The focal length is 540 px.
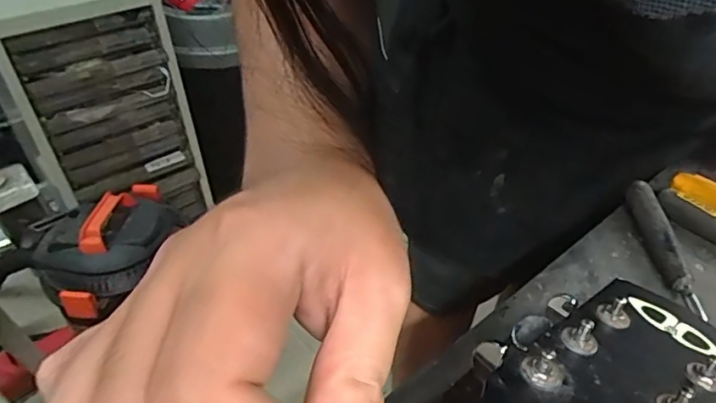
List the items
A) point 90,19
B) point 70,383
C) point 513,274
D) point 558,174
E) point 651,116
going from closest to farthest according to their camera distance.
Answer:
1. point 70,383
2. point 651,116
3. point 558,174
4. point 513,274
5. point 90,19

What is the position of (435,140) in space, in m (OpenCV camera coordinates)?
(0.084, -0.064, 0.567)

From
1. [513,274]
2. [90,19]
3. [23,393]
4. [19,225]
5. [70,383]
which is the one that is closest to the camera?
[70,383]

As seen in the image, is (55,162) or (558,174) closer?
(558,174)

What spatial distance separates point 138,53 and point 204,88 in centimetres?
27.0

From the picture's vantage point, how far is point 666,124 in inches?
17.86

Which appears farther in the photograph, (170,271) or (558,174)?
(558,174)

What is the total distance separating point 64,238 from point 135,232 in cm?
11.2

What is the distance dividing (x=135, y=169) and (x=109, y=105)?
0.481ft

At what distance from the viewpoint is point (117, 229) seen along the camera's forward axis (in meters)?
0.990

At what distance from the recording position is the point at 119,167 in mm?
1142

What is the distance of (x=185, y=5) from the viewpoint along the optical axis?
1220 mm

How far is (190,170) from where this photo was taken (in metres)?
1.233

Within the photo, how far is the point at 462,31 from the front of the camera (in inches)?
20.16

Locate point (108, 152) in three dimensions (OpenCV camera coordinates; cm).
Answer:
(-47.2, -9.5, 110.9)

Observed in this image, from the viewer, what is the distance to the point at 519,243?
61.5cm

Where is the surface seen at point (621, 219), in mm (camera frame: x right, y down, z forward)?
(229, 15, 450)

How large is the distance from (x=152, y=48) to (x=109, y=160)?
0.767ft

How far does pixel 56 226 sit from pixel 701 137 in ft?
3.370

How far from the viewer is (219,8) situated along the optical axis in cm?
128.4

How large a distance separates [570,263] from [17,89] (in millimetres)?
930

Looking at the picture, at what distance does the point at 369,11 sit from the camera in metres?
0.420

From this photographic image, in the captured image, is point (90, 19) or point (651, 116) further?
point (90, 19)
